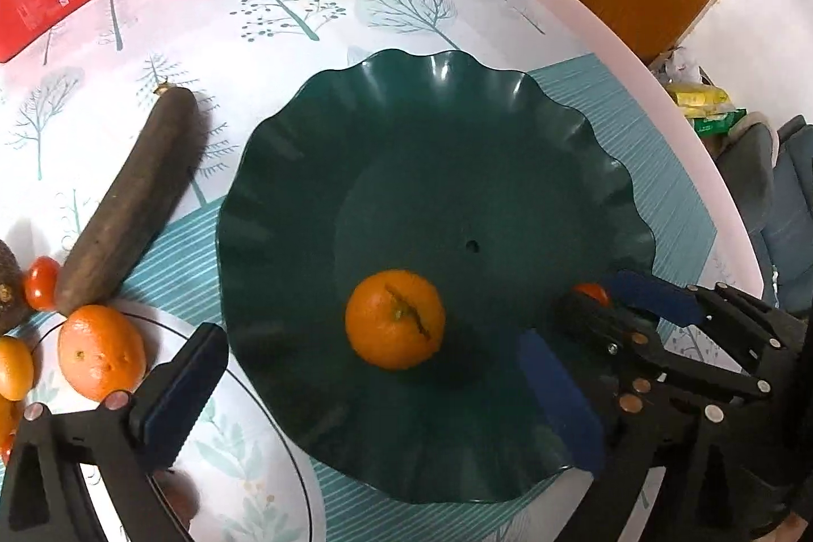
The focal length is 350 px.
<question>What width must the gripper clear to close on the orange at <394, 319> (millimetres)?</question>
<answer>38 mm.</answer>
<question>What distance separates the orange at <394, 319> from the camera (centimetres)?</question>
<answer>12.2 cm.</answer>
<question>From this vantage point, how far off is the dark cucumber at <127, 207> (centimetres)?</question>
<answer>13.0 cm.</answer>
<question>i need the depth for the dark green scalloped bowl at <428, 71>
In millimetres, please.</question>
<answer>191 mm.</answer>
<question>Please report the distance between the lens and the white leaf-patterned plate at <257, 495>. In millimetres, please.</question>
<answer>119 mm.</answer>
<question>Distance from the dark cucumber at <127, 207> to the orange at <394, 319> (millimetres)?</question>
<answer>126 mm.</answer>
